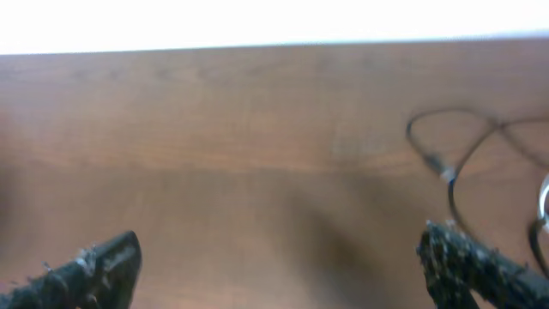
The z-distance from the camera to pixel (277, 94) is 500 mm.
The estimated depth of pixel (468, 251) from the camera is 75 mm.
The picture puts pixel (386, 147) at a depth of 403 mm.
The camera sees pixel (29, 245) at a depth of 349 mm.
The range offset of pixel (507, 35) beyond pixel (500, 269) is 493 mm.
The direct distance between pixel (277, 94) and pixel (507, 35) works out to 489 mm.
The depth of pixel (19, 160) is 450 mm.
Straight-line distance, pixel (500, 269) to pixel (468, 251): 9 mm.
